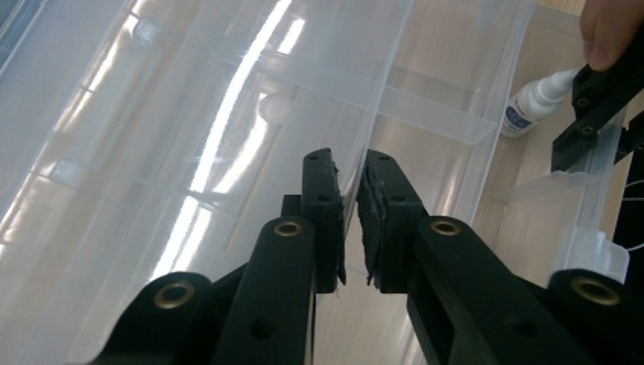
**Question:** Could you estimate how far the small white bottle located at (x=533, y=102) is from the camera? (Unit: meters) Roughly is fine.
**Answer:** Its depth is about 0.25 m.

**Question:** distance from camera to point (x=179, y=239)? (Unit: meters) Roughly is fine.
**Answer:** That's 0.28 m.

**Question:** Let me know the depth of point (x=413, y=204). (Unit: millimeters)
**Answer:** 80 mm, roughly.

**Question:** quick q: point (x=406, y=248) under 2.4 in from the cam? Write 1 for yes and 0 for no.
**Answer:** 0

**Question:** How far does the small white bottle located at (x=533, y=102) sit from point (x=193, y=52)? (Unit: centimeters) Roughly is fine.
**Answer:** It's about 30 cm.

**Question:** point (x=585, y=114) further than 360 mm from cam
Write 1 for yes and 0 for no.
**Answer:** 0

